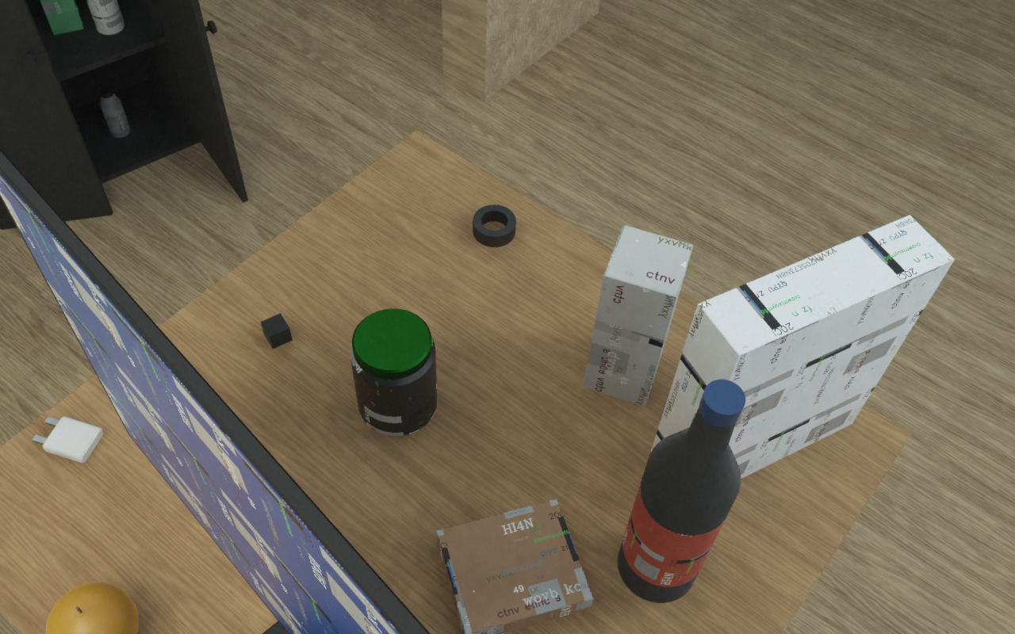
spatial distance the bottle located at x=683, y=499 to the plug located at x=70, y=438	61.4 cm
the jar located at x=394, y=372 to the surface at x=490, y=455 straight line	15.2 cm
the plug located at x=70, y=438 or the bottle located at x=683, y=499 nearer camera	the bottle
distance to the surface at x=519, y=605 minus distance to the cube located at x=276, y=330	-17.4 cm
